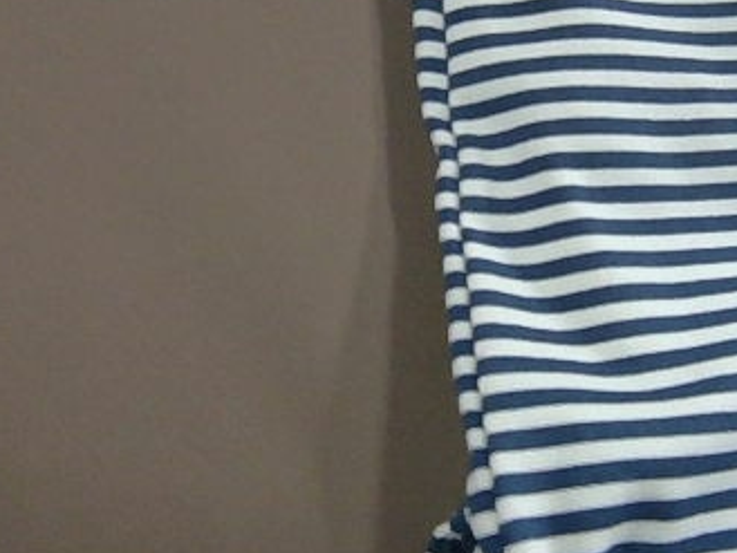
What's the distance from my viewpoint to the spot at <180, 216>? Roughly is fine.

206 mm

Give the depth of the spot at <666, 430> relative to the camera. Roughly is fine.

190 mm

So how far away from us is the spot at <101, 63> in this picture? Roughly is fine.

213 mm

